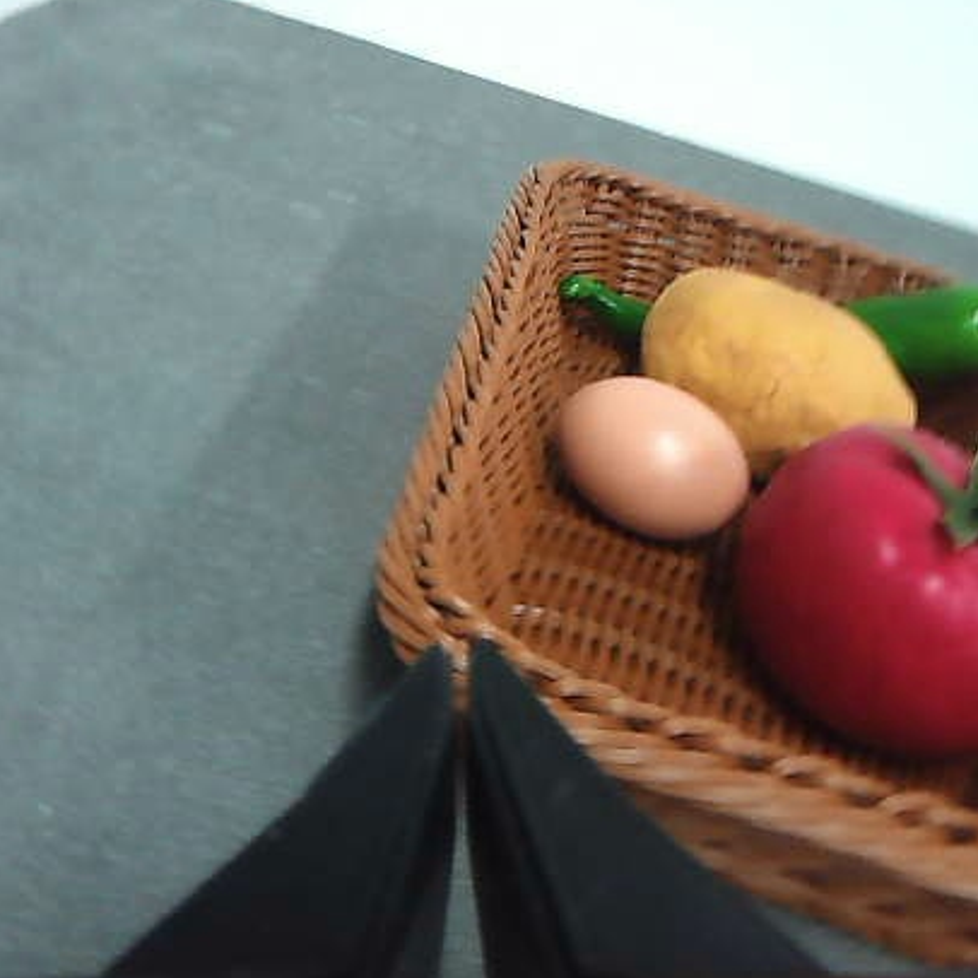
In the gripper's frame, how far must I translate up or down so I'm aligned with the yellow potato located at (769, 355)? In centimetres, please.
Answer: 3.1 down
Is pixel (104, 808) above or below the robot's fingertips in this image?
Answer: below
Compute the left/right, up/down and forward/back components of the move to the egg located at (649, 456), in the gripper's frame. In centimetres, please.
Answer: 5.2 right, then 4.9 down, then 18.1 forward
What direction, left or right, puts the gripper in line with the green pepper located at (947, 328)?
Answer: right
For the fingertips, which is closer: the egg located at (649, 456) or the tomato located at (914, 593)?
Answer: tomato
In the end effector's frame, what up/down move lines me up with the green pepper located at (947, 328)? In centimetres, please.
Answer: 3.6 down
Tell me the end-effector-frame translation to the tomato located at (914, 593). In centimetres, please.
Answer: 10.0 right, then 5.3 down, then 11.2 forward
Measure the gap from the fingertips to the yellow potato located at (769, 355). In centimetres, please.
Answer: 24.1
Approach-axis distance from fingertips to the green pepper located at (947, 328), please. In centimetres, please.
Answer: 26.7
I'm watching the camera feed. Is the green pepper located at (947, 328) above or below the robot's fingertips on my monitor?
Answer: above
